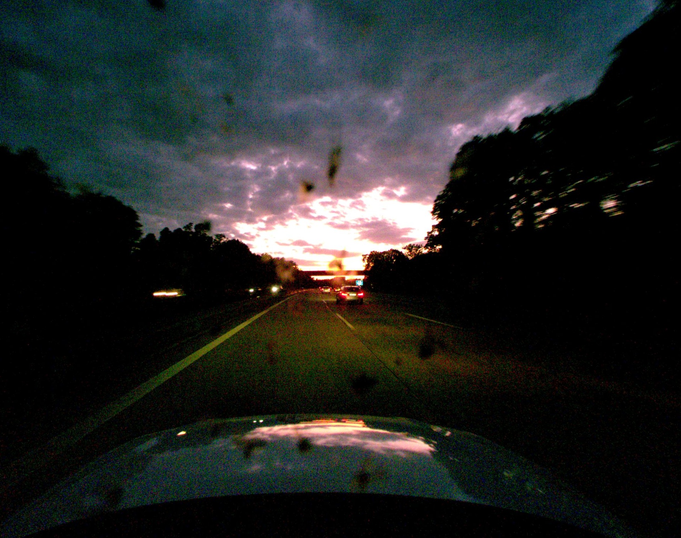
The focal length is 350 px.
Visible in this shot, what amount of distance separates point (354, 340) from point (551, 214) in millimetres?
54385

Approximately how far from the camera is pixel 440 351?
7.87 m

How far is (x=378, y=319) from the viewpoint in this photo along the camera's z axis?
600 inches

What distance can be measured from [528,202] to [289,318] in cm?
5178

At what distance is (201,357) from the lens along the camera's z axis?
6881mm

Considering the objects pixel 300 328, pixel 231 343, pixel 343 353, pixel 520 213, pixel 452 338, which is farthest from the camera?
pixel 520 213

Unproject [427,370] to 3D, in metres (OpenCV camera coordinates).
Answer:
(1.49, 1.74, 6.14)

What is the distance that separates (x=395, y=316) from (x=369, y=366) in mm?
10328

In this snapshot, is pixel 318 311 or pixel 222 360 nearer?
pixel 222 360

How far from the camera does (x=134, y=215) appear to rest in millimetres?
56649

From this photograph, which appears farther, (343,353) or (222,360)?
(343,353)

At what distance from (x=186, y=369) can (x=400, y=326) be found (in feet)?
27.3

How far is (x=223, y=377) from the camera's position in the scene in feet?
17.5

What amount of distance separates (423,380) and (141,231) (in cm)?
6350

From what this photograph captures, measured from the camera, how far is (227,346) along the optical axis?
320 inches

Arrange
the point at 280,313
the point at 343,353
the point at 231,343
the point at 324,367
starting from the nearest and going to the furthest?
1. the point at 324,367
2. the point at 343,353
3. the point at 231,343
4. the point at 280,313

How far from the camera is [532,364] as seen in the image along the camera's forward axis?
22.1 feet

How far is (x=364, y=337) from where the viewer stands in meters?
9.90

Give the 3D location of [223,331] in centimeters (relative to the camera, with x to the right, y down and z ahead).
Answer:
(-379, 201, 1081)

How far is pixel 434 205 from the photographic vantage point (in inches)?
2867

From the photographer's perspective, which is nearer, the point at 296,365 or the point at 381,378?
the point at 381,378

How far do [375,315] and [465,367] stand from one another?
35.0 feet

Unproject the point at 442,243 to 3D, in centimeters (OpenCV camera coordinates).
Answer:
(2041, -504, 7290)
